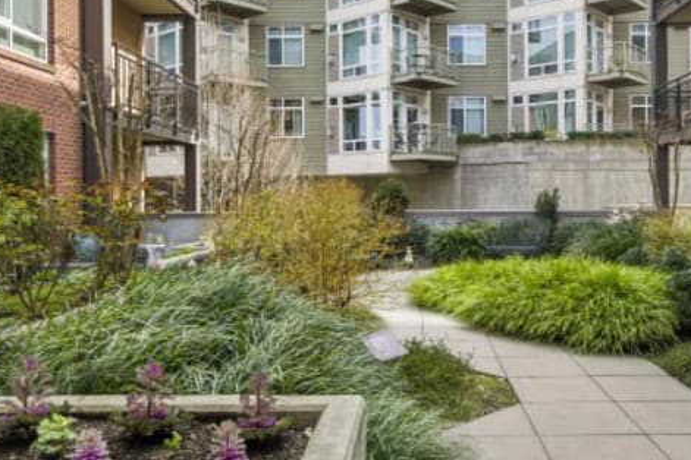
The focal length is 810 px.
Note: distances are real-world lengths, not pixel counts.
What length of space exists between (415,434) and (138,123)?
9959 millimetres

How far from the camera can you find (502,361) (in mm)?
7641

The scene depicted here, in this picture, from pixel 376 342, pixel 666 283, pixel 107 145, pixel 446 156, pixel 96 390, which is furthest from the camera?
pixel 446 156

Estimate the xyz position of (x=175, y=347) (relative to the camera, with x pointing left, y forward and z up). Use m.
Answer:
(0.92, 4.57, -0.64)

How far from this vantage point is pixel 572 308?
8.41 meters

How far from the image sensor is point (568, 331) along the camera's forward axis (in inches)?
324

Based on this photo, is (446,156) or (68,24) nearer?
(68,24)

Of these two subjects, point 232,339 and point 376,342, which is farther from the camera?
point 376,342

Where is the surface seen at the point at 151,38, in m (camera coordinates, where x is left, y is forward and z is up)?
(5.91, 25.18, 5.91)

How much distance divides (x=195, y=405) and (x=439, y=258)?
1395cm

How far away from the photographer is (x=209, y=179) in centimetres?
1954

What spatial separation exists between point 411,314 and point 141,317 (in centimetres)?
598

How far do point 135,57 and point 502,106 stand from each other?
17818 mm

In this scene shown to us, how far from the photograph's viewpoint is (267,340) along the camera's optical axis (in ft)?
15.5

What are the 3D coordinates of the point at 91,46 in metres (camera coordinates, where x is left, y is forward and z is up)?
(3.86, 12.60, 2.83)

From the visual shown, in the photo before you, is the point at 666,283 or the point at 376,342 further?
the point at 666,283

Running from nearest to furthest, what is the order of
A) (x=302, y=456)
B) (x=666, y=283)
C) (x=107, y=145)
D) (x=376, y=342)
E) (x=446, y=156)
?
1. (x=302, y=456)
2. (x=376, y=342)
3. (x=666, y=283)
4. (x=107, y=145)
5. (x=446, y=156)

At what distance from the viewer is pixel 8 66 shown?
34.7 feet

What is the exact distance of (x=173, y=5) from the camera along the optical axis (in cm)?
1672

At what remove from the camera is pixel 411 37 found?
2903 cm

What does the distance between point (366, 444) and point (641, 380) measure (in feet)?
13.0

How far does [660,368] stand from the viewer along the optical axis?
7.19 m

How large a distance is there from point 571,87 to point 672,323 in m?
21.5
